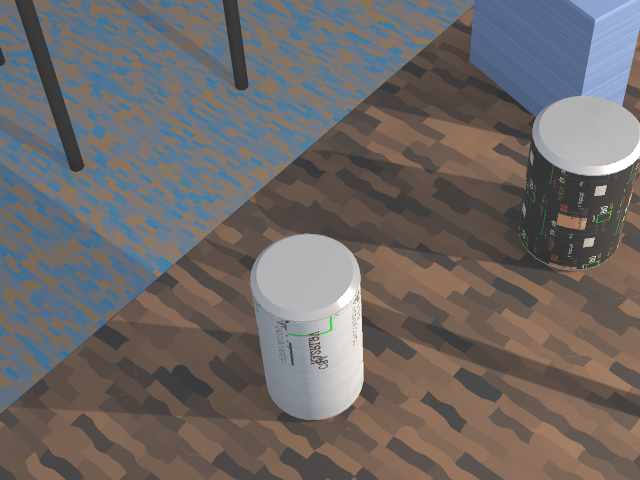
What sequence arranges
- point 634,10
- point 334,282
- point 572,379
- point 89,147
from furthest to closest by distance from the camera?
point 89,147, point 634,10, point 572,379, point 334,282

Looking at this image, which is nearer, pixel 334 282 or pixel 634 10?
pixel 334 282

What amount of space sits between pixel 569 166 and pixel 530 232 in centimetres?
8.5

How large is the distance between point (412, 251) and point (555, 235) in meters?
0.108

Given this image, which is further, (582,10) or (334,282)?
(582,10)

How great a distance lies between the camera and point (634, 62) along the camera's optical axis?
0.936 metres

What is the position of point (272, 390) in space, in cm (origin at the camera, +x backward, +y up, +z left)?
(-72.7, -9.9, 3.1)

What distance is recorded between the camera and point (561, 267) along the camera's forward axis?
79.5 cm

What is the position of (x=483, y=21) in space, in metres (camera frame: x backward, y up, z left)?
(-0.897, 0.178, -0.133)

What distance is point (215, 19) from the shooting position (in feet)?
7.942

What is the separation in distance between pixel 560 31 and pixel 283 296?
321 mm

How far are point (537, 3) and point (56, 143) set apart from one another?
1.542 metres

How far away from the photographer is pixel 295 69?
90.79 inches

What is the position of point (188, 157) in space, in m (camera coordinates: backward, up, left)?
(-2.161, 0.162, 0.258)

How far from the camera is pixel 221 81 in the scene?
2294 millimetres

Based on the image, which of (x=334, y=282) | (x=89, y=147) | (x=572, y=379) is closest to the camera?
(x=334, y=282)

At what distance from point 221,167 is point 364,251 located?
134.5 cm

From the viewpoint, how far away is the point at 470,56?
0.940 m

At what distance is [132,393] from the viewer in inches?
29.65

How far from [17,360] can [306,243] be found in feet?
4.347

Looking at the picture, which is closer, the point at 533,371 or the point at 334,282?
the point at 334,282

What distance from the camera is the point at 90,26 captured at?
7.960 feet

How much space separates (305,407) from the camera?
0.717 metres
